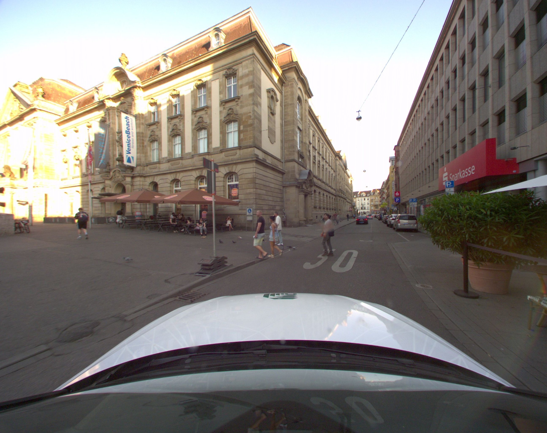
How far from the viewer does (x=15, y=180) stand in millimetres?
33610

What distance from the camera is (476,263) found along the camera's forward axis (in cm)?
386

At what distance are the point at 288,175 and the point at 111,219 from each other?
2017 centimetres

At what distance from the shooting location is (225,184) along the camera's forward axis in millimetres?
20056

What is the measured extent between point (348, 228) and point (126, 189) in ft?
87.5

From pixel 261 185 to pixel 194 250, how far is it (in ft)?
37.6

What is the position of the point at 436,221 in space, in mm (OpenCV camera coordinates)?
(3229, 131, 4151)

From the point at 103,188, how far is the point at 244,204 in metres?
24.2

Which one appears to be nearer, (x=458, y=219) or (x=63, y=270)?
(x=458, y=219)

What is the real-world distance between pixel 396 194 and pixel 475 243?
53718 millimetres

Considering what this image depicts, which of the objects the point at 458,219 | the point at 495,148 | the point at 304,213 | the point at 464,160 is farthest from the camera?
the point at 304,213

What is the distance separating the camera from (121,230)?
15.7 m

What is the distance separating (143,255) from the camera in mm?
7679

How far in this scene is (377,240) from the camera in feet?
39.9

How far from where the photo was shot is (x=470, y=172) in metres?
13.0

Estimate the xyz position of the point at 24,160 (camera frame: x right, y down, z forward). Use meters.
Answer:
(-38.43, -8.20, 31.15)

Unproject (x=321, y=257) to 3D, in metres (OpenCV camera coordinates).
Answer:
(1.66, 1.54, 7.62)

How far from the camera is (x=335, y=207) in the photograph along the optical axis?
176 feet

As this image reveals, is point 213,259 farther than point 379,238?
No

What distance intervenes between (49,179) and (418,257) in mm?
49643

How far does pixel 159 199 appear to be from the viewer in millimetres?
15593

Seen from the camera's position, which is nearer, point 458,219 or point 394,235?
point 458,219

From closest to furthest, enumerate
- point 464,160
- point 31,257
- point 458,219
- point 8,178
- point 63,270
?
point 458,219
point 63,270
point 31,257
point 464,160
point 8,178
